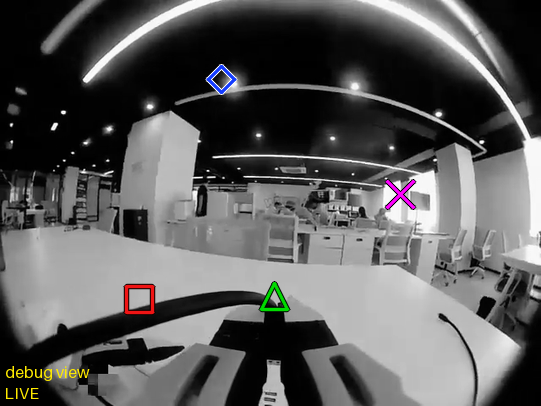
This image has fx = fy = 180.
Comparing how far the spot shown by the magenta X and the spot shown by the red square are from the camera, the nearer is the spot shown by the red square.
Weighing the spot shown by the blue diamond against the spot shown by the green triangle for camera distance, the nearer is the spot shown by the green triangle.
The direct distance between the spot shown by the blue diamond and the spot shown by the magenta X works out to 6.172 m.
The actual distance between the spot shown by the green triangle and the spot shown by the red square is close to 0.342 m.
